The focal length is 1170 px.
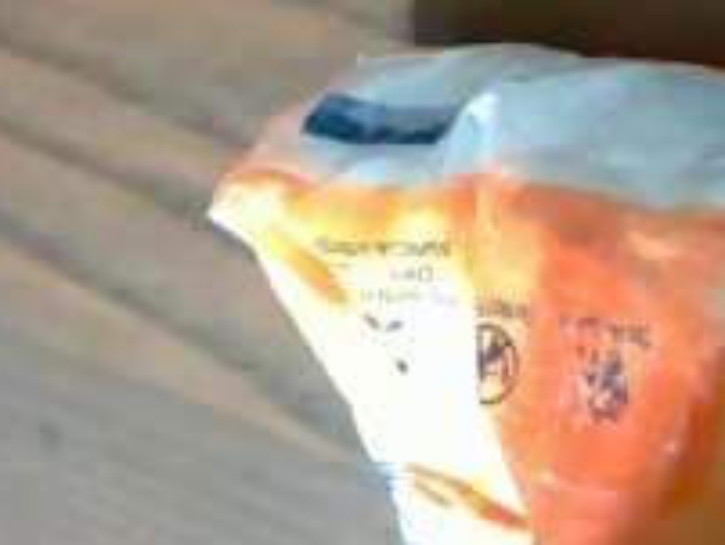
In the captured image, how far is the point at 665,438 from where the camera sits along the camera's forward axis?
6.6 centimetres

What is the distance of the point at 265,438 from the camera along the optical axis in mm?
148

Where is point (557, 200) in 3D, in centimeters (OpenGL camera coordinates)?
(1.2, 0.4, -7.1)

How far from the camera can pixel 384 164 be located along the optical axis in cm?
8.7

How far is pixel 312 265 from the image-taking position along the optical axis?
0.304 feet

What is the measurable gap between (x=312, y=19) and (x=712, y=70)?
0.042 m

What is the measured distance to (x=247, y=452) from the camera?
152 mm

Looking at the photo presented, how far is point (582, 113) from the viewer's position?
7.9cm

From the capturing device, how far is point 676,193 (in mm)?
67

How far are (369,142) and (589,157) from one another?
0.021 metres

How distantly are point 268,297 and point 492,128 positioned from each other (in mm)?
58

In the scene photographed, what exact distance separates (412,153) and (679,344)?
2.9 cm

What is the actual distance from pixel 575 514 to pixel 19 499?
144 mm

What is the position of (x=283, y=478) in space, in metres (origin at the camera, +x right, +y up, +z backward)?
(-0.008, -0.024, -0.149)

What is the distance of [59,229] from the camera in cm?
15.5

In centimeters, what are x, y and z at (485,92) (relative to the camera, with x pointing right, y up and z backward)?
(0.9, 1.3, -8.7)

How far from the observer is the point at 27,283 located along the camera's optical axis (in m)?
0.166
